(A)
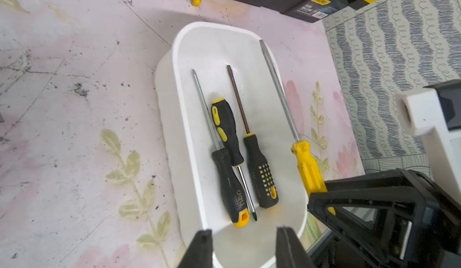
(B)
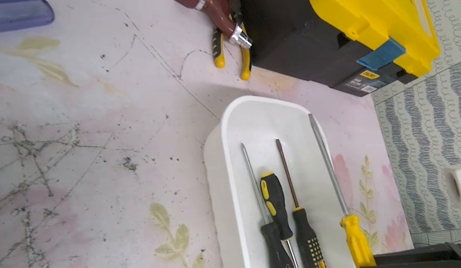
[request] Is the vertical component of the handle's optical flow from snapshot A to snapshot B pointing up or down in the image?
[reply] Down.
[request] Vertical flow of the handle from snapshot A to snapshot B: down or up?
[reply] Down.
